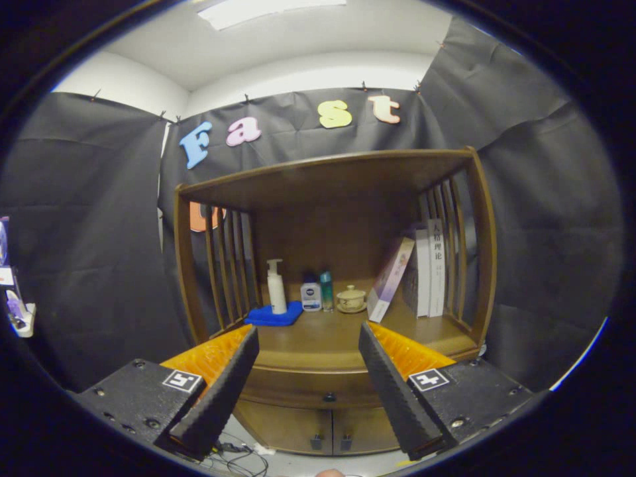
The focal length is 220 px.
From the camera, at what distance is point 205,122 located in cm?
109.2

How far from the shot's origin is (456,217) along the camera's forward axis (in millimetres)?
381

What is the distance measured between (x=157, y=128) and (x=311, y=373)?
1755 mm

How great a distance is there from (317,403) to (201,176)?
1273 millimetres

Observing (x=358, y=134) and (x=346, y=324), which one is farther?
(x=358, y=134)

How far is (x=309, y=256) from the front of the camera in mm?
670

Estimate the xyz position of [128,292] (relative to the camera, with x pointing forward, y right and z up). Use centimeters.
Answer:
(73.4, -93.8, -29.5)

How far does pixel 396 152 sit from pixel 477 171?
0.151 m

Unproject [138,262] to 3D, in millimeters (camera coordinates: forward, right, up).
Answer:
(842, -936, -129)

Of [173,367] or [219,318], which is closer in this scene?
[173,367]

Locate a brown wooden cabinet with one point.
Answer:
(331,199)

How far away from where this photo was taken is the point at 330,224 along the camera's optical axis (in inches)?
26.04

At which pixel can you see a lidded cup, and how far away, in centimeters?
(352, 298), 56.6 centimeters

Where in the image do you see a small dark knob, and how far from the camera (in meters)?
(329, 397), 0.287 meters

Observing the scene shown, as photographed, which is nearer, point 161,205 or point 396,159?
point 396,159

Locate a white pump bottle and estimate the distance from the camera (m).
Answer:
(276,286), 0.603 m

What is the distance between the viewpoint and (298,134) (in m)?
1.009

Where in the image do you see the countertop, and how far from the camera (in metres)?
[318, 338], 0.440 metres

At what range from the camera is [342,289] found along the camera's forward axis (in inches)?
25.72

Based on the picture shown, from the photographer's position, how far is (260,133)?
1035 mm

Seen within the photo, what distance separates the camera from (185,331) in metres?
0.974

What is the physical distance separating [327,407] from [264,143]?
48.83 inches
